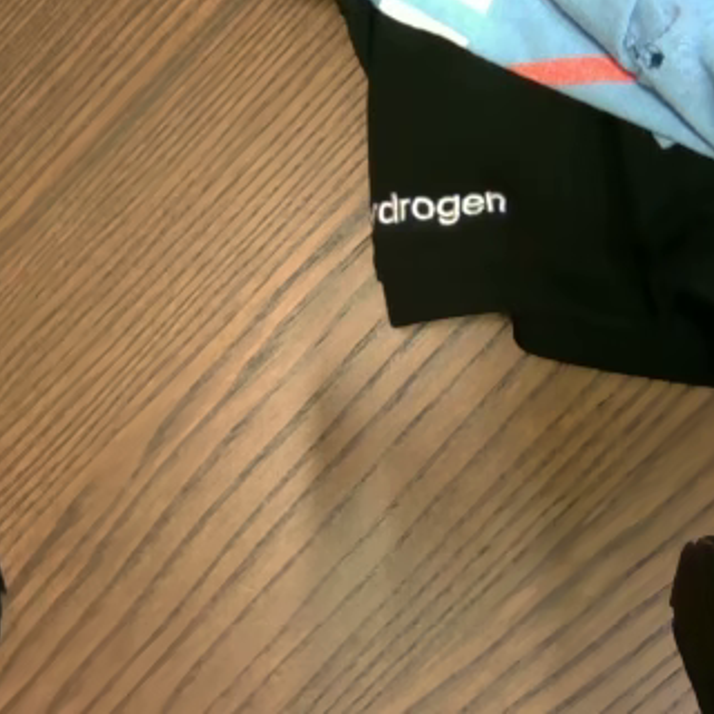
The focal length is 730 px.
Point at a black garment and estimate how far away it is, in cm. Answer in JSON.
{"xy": [625, 246], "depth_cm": 21.1}
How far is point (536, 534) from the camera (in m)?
0.223
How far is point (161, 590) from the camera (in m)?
0.244
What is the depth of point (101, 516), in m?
0.249
